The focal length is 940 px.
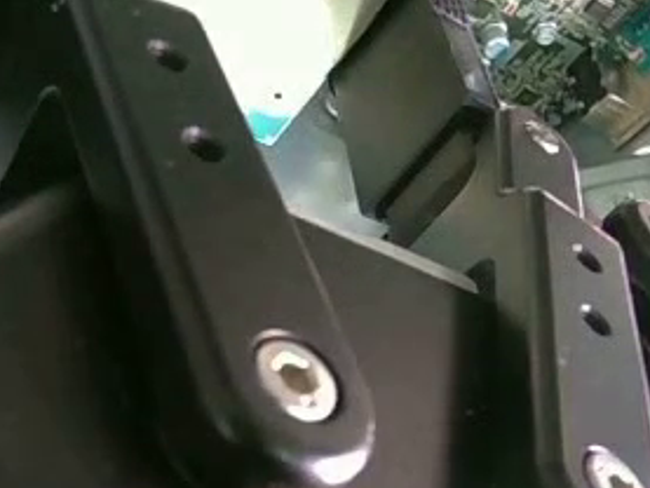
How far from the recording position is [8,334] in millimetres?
71

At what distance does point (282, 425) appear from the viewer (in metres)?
0.07

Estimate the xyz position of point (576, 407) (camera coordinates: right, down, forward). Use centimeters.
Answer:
(2.4, 1.6, 9.0)

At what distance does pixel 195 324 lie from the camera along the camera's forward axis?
0.232 ft

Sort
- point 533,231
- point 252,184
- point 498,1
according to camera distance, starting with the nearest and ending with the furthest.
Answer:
1. point 252,184
2. point 533,231
3. point 498,1

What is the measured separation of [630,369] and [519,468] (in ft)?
0.07

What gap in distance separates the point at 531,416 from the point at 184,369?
0.119 feet

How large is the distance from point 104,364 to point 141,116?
0.03 metres

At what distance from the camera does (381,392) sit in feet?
0.29

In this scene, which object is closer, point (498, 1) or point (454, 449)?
point (454, 449)

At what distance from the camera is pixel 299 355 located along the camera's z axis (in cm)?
7.4

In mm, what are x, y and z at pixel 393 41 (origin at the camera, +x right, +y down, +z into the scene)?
(11, -35, 168)

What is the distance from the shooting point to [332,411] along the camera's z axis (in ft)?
0.24

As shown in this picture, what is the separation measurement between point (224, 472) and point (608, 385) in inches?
1.83

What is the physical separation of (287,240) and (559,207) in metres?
0.05

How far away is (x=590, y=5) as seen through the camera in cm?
31.9

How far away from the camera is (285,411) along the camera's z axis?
0.07m

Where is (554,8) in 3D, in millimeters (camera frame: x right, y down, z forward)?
(73, -75, 320)

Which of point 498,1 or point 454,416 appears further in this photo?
point 498,1

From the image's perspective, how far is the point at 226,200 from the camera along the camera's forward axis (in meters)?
0.08

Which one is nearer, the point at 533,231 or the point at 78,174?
the point at 78,174

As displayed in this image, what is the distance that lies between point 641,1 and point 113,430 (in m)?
0.29

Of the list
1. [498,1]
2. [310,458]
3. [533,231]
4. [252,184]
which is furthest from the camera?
[498,1]
